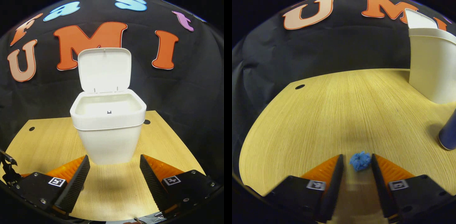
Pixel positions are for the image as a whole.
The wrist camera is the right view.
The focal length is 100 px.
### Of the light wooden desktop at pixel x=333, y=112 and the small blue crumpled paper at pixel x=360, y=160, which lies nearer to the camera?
The small blue crumpled paper

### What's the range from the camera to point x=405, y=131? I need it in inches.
About 6.2 in

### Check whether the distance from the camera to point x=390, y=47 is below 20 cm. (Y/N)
N

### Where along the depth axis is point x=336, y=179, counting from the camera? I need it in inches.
About 3.2 in

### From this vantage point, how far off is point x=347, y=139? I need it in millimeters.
About 174 mm

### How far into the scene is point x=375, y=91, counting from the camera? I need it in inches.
About 11.2 in

